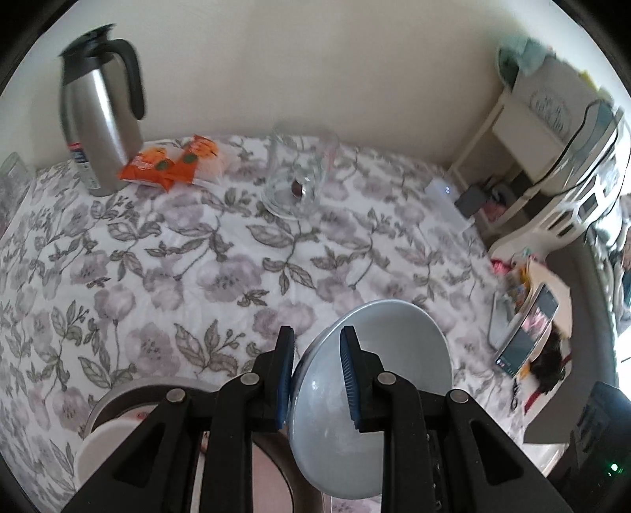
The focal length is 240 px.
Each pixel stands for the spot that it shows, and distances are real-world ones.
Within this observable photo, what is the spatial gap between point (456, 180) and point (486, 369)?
447 mm

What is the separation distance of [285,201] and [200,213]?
0.116 meters

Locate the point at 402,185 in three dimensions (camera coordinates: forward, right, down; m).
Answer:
(0.423, 0.170, -0.165)

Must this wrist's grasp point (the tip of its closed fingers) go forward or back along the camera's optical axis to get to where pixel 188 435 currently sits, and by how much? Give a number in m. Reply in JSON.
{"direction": "back", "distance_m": 0.072}

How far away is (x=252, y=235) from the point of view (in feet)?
0.977

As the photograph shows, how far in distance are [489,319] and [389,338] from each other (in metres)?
0.322

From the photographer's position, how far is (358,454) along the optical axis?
0.122 meters

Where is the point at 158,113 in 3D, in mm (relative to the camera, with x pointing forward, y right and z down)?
(313, -295, -297)

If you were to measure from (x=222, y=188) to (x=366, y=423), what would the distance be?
0.339m

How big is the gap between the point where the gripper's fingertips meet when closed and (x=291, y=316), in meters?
0.141

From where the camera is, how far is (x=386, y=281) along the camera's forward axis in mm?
311

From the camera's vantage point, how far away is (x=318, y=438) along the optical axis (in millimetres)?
123

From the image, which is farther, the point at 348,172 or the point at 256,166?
the point at 348,172

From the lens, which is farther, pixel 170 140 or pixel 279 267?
pixel 170 140

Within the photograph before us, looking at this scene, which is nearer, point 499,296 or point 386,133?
point 499,296

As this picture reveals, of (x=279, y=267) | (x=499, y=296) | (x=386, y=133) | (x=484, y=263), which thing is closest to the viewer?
(x=279, y=267)

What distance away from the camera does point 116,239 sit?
24.8cm

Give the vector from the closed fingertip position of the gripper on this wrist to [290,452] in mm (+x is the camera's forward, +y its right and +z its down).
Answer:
(28, -19, 115)

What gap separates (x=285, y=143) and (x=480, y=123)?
0.543 meters

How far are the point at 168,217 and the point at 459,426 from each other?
35.4cm

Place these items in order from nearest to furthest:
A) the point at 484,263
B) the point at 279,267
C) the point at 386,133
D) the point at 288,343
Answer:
the point at 288,343
the point at 279,267
the point at 484,263
the point at 386,133

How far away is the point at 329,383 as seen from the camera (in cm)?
14.0

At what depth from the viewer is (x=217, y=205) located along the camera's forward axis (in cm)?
30.4

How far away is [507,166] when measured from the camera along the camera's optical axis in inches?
20.64

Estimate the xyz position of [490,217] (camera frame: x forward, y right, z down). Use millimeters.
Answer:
(466, 430, -132)

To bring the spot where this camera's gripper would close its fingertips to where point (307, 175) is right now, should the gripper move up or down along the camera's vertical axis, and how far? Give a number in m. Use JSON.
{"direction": "up", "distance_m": 0.140}

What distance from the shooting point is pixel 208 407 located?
71 mm
